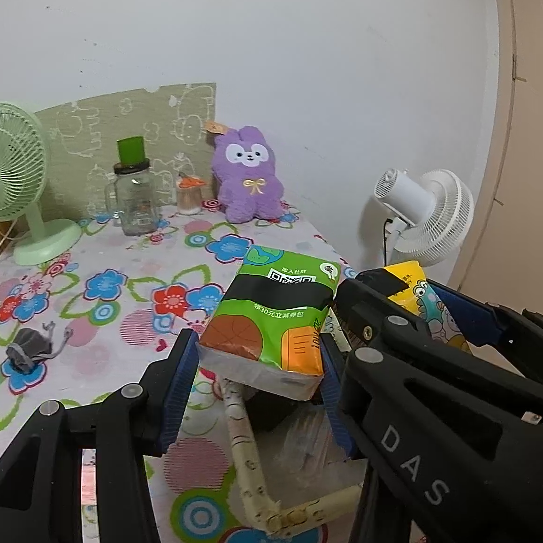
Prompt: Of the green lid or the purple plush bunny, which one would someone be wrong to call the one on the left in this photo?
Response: The purple plush bunny.

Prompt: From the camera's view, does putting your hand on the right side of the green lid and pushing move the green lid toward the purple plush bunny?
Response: No.

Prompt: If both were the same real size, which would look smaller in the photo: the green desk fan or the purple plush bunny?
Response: The purple plush bunny.

